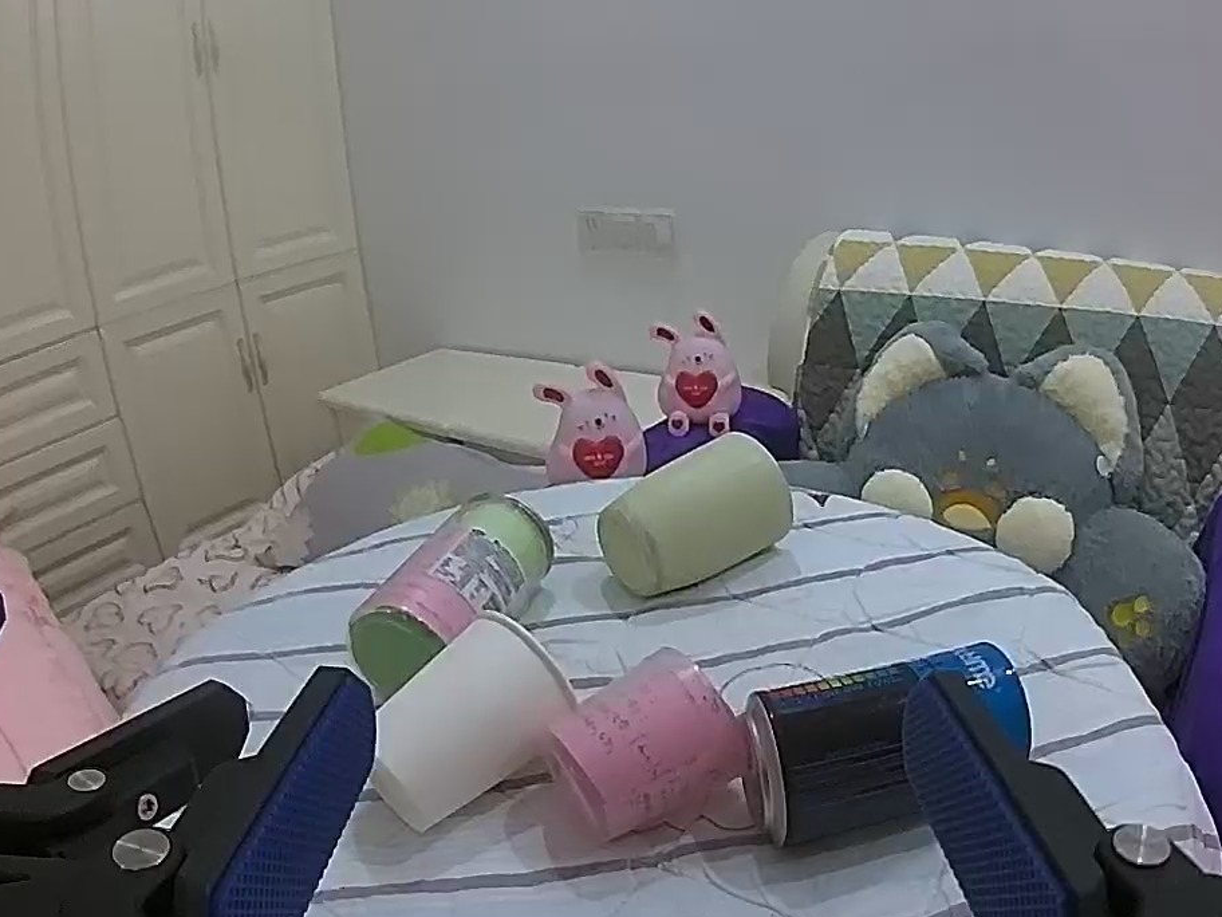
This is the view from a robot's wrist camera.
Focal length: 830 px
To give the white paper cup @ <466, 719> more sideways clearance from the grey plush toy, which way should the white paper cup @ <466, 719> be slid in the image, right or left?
left

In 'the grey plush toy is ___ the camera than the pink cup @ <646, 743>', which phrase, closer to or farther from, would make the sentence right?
farther from

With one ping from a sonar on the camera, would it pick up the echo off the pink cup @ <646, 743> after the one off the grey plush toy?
no

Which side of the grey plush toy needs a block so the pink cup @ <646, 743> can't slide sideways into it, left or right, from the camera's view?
left

